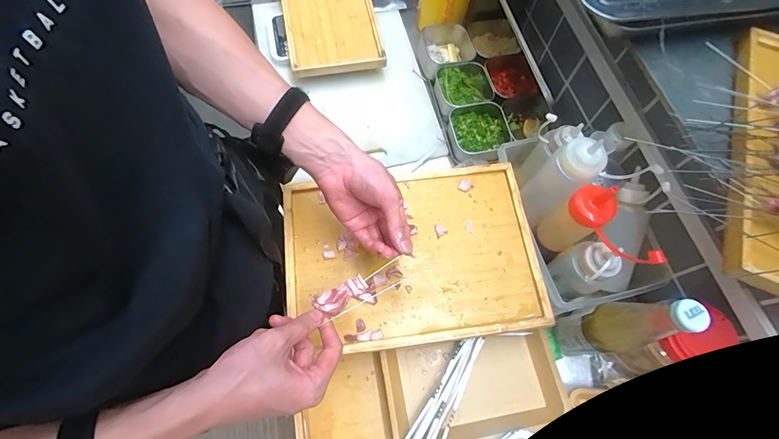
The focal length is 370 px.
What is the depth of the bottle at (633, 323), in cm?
47.6
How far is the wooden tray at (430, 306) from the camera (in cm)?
54.4
